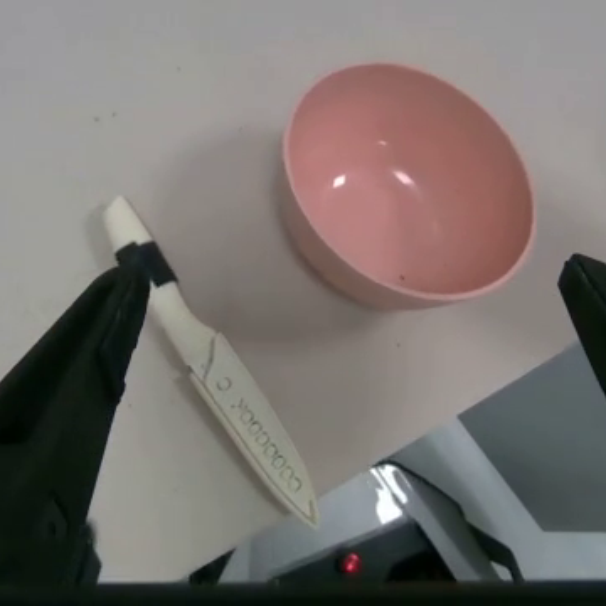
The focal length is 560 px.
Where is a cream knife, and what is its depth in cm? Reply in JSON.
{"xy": [226, 386], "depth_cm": 29.0}
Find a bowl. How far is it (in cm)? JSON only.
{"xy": [409, 209], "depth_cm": 36.6}
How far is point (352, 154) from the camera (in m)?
0.354
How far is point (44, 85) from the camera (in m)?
0.338
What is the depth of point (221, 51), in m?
0.389
